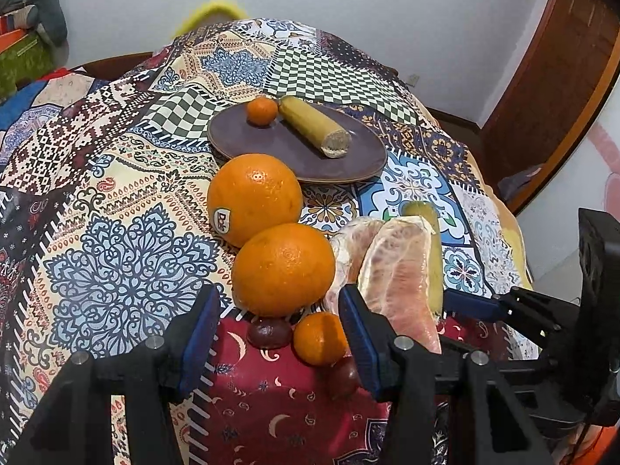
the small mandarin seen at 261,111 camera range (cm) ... 29.2
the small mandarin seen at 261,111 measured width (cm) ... 3.7
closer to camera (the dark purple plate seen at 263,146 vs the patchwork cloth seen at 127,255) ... patchwork cloth
